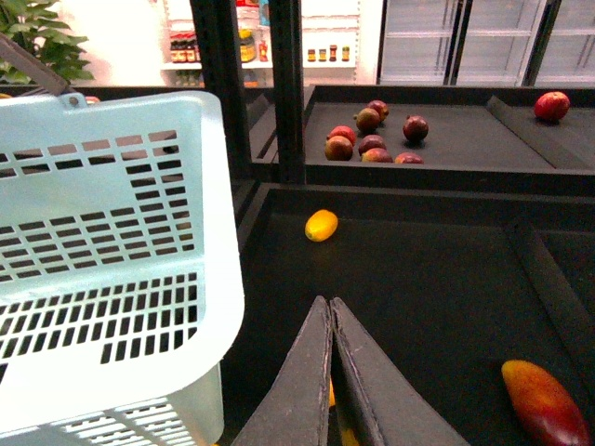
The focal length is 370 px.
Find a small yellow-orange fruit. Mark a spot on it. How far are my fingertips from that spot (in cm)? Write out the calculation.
Where the fingertips would meet: at (326, 310), depth ≈ 10.0 cm
Small yellow-orange fruit: at (321, 225), depth ≈ 78.0 cm
Ahead = object depth - fingertip depth = 78.0 - 10.0 = 68.0 cm
Right of the fingertips ≈ 4.1 cm
Down from the fingertips ≈ -2.7 cm
Distance = √(ahead² + right² + down²) = √(68.0² + 4.1² + (-2.7)²) = 68.2 cm
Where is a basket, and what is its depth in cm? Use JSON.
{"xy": [112, 260], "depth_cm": 42.5}
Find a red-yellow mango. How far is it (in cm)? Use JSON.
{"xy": [544, 404], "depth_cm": 44.8}
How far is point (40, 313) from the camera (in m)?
0.402
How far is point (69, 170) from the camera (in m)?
0.353
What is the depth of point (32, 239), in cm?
39.0
